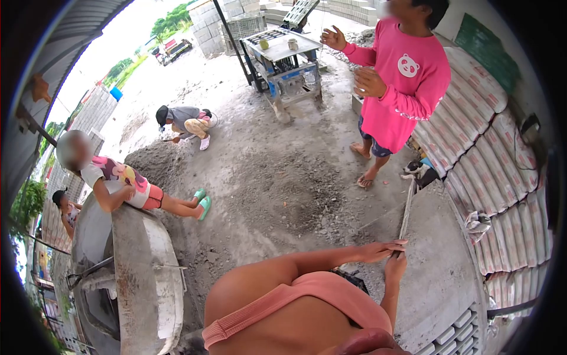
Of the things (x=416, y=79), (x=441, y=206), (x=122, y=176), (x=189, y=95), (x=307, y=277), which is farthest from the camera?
(x=189, y=95)

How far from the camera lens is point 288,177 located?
1.558 m

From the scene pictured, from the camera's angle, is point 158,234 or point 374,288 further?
point 158,234

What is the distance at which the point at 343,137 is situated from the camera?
1.700 metres

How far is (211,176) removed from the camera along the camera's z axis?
1842 millimetres

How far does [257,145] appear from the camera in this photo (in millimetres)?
1865

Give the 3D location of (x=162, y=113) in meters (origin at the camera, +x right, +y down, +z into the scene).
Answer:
(-1.312, -0.804, 1.538)

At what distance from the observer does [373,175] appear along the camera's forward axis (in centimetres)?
141.4

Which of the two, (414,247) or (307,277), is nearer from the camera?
(307,277)

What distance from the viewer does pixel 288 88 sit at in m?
1.636

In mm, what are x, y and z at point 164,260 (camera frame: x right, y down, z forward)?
(-713, 438, 857)

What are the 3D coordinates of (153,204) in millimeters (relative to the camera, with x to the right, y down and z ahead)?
(-893, 115, 1024)

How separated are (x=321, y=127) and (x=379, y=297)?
164.3 centimetres

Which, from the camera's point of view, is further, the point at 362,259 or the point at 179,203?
the point at 179,203

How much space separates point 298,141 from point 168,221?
1.527 m

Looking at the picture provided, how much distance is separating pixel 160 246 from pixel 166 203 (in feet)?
1.215

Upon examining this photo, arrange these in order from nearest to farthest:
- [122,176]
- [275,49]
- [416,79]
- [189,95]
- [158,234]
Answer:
[416,79], [122,176], [158,234], [275,49], [189,95]

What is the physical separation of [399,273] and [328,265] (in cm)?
21.4

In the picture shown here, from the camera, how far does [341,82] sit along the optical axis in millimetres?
2100

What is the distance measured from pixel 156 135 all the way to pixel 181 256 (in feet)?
7.881

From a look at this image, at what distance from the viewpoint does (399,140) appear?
0.765 metres

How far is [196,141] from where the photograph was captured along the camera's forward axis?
2134mm

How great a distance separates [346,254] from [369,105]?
28.17 inches
